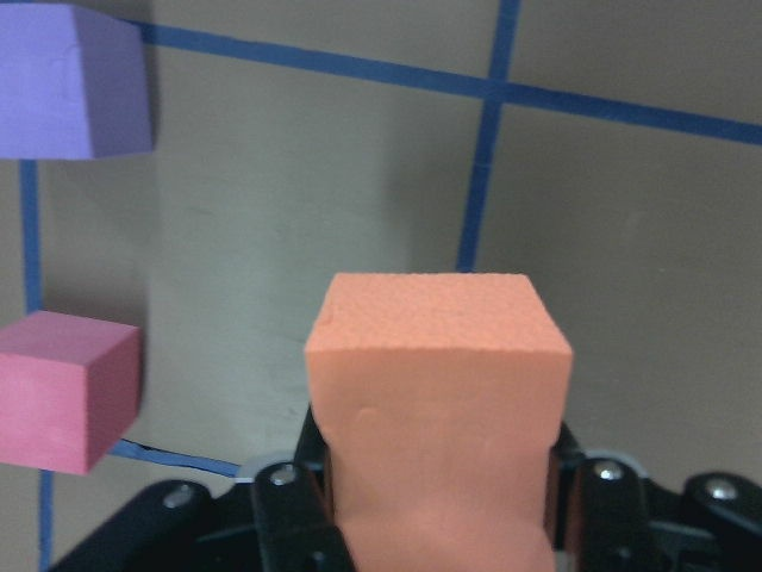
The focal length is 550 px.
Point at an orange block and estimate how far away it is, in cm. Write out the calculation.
Location: (437, 370)
Edge pixels: (317, 423), (560, 423)
Apparent size = 560 - 317 = 243 px
True size ≈ 5.3 cm
Distance from the camera = focal length × true size / apparent size = 550 × 5.3 / 243 = 12.0 cm
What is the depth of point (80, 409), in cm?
25.2
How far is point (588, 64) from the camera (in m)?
0.264
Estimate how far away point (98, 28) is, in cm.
23.2
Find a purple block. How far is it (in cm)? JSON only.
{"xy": [73, 66], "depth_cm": 21.9}
